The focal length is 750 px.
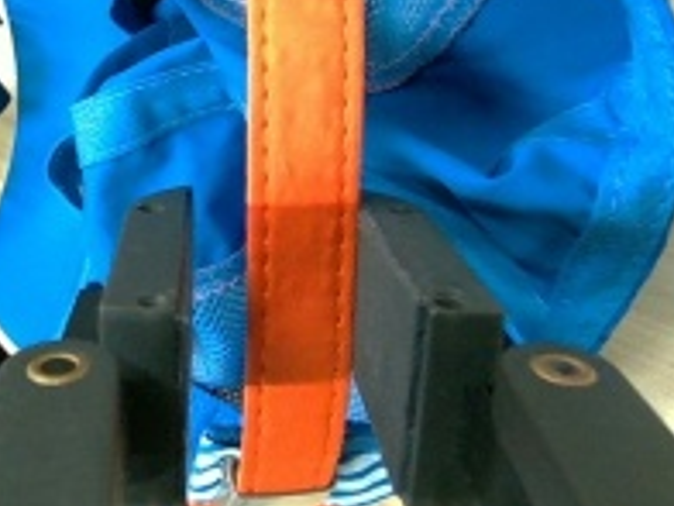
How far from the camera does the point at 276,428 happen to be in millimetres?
105

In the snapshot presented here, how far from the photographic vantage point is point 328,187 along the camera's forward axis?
3.73 inches

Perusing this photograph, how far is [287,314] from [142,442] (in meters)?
0.028

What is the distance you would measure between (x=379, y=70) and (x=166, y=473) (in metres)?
0.075

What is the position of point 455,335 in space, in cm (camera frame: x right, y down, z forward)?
(1.1, 0.8, 7.6)

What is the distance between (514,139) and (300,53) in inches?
1.60

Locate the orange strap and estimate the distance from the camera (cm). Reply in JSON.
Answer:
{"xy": [300, 135], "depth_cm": 9.2}

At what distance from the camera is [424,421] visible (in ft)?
0.264

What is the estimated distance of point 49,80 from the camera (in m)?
0.238

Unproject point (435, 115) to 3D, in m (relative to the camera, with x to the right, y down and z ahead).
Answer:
(0.015, -0.022, 0.121)

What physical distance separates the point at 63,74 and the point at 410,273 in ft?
0.632

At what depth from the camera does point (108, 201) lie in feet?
0.442

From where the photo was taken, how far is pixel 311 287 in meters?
0.098

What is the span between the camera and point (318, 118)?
0.093 metres

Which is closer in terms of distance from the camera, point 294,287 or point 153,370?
point 153,370

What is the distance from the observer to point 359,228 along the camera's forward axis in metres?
0.097
